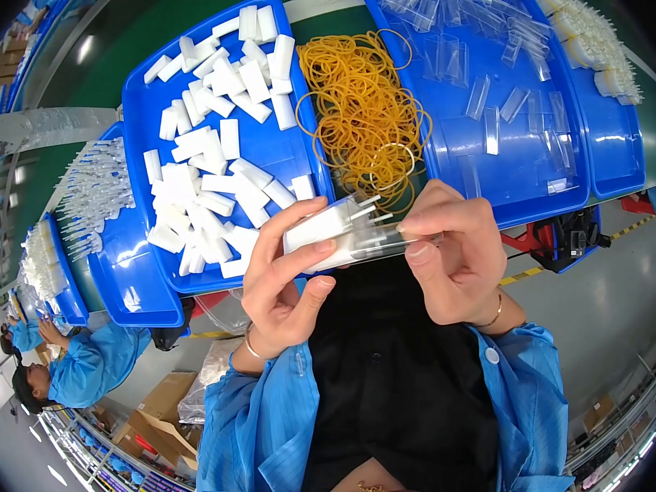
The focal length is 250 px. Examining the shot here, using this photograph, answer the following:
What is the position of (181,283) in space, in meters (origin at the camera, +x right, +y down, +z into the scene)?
(-0.197, 0.050, 0.295)

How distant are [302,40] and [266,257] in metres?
0.22

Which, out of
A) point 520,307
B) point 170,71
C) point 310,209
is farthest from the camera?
point 520,307

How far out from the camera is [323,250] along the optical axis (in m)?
0.15

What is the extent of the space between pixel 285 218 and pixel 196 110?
7.34 inches

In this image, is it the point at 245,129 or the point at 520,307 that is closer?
the point at 245,129

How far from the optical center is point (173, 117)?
221mm

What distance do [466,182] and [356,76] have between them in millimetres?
155

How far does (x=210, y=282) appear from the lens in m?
0.30

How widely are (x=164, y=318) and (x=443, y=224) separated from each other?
39.5cm

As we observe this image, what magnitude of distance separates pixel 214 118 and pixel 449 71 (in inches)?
10.42

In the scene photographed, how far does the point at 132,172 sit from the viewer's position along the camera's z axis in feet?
0.81

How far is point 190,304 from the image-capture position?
2.218 feet

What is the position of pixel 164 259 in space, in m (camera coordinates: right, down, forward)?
(-0.218, 0.017, 0.285)

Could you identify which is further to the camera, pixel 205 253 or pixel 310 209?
pixel 205 253

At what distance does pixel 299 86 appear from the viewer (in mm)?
201

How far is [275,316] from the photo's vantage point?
0.622ft

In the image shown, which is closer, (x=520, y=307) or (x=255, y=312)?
(x=255, y=312)

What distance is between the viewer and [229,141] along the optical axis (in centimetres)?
23.6

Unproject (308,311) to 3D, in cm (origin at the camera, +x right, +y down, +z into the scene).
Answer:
(-1.4, 4.7, 17.9)

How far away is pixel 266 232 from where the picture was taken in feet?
0.57

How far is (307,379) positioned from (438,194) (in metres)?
0.17

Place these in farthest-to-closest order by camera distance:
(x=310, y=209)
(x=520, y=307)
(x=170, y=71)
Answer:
(x=520, y=307) → (x=170, y=71) → (x=310, y=209)
